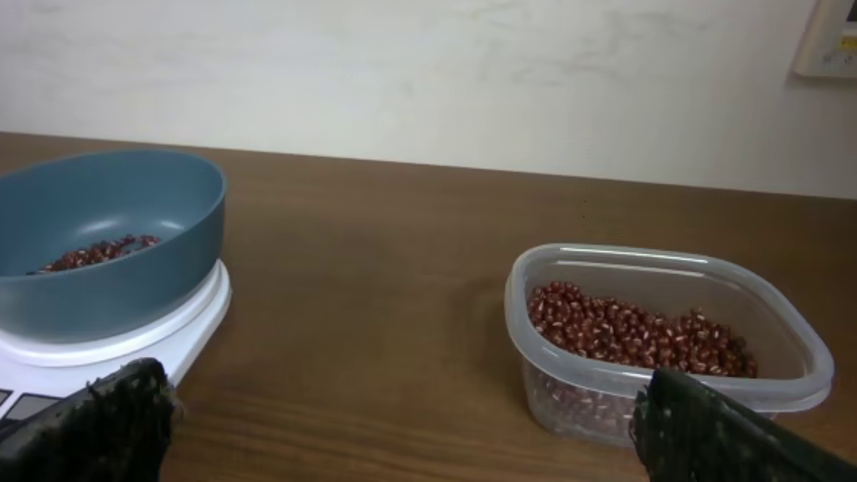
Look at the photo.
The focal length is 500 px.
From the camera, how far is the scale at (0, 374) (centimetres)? 28.9 cm.
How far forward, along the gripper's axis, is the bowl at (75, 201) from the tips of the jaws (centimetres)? 26.7 cm.
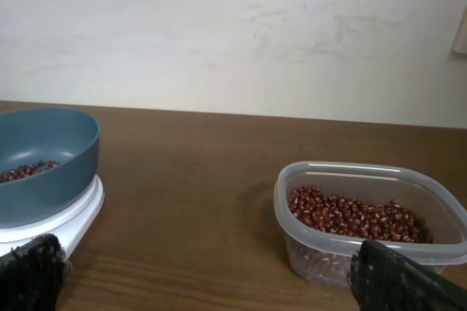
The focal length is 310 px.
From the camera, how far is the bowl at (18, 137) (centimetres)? 38.2 cm.
